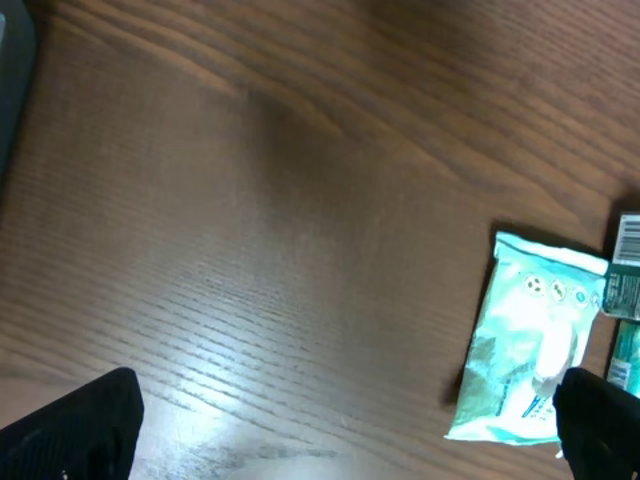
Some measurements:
Input: Distance of the barcode at pixel <636, 224> from the gripper fingertips? Answer in inches. No need to be exact. Just the number.
Output: 10
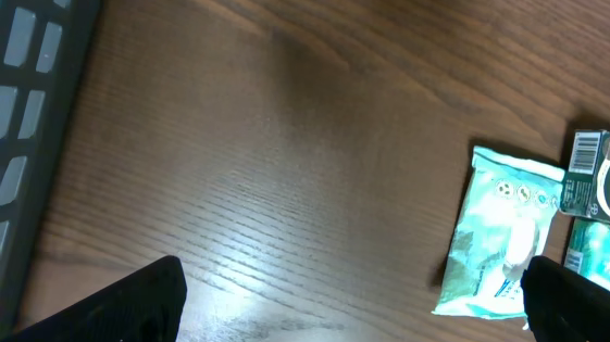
Input: Distance of the pale green packet at pixel <513, 194> from the gripper fingertips? Answer in inches. No need to be exact. Just the number.
Output: 7
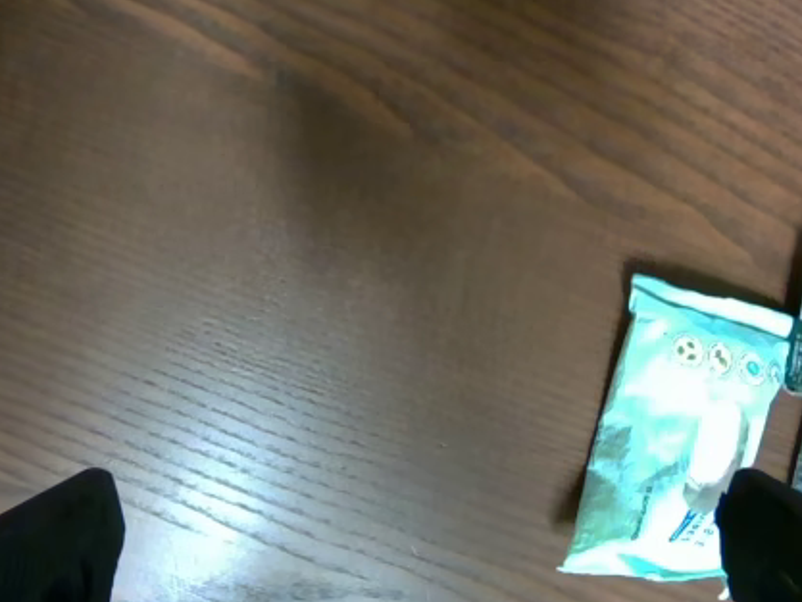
Input: Distance of the pale green packet at pixel <699, 372> from the gripper fingertips? Answer in inches. No need to be exact. Just the number.
Output: 7
